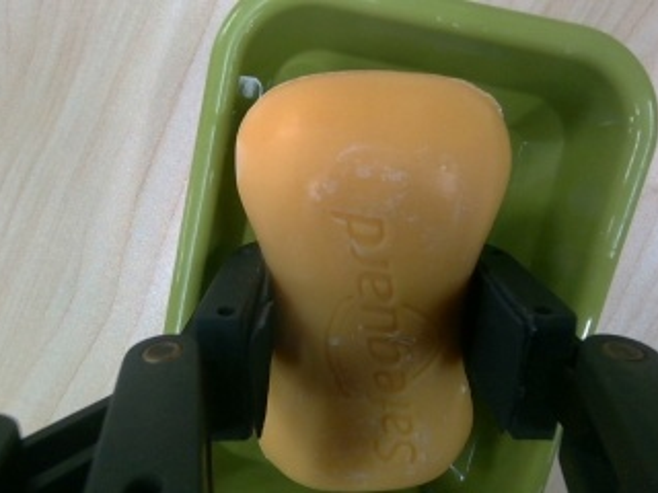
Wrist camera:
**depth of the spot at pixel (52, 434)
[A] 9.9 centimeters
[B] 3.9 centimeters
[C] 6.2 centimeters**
[C] 6.2 centimeters

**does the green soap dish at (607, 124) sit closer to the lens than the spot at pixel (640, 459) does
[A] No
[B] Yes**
[A] No

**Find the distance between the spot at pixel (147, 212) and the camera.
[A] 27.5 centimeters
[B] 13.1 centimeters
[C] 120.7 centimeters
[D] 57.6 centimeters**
[B] 13.1 centimeters

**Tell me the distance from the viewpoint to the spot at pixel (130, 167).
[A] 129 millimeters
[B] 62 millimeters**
[A] 129 millimeters

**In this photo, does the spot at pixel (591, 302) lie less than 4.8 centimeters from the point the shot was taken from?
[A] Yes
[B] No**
[B] No

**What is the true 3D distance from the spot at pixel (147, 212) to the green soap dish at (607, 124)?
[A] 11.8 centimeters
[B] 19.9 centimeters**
[A] 11.8 centimeters

